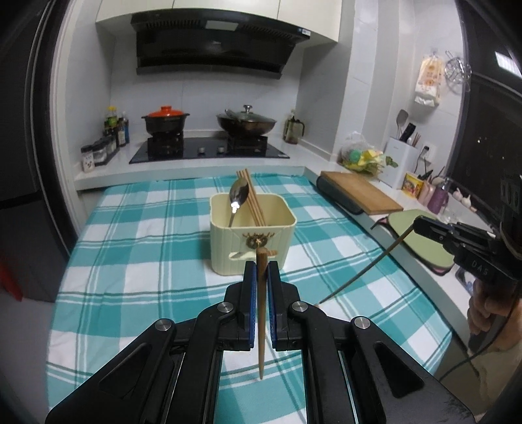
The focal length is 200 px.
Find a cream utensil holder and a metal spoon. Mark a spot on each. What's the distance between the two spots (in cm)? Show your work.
Cream utensil holder: at (234, 245), depth ≈ 35.4 cm
Metal spoon: at (238, 195), depth ≈ 42.3 cm
Difference across the image ≈ 9.6 cm
Depth difference = 42.3 - 35.4 = 6.9 cm
Total distance = √(difference across the image² + depth difference²) = √(9.6² + 6.9²) = 11.8 cm
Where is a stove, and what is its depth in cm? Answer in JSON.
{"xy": [167, 146], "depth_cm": 84.8}
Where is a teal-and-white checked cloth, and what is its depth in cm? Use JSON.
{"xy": [138, 267], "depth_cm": 36.7}
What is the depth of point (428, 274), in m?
0.36
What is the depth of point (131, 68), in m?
0.77
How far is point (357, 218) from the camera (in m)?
0.61
